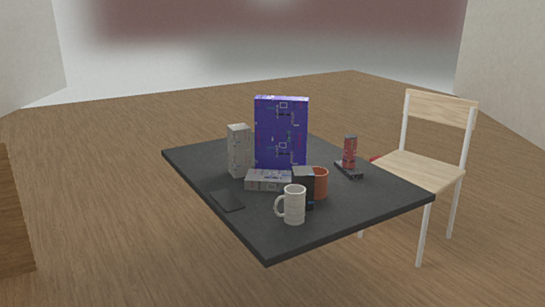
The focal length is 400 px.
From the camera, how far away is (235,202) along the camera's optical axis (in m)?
1.373

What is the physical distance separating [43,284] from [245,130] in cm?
138.1

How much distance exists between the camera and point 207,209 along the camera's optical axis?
2.725 m

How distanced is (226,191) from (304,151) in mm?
347

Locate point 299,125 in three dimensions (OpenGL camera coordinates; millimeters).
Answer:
(101, 106, -1529)

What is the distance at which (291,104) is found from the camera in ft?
4.925

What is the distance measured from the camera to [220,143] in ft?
6.256

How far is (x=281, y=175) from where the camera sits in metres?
1.494

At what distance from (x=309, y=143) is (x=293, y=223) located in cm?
71.9

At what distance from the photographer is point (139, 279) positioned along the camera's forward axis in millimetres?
2079

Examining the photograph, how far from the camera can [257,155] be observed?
1600 mm

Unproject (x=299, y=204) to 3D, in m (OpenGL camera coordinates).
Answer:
(0.084, -0.156, -1.232)

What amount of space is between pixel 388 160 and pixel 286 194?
1.277 meters

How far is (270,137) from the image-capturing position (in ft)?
5.130

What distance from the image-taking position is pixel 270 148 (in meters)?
1.581

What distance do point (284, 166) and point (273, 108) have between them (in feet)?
0.794

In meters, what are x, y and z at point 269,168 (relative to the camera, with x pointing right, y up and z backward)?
(-0.011, -0.059, -1.614)

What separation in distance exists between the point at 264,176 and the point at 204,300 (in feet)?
2.685
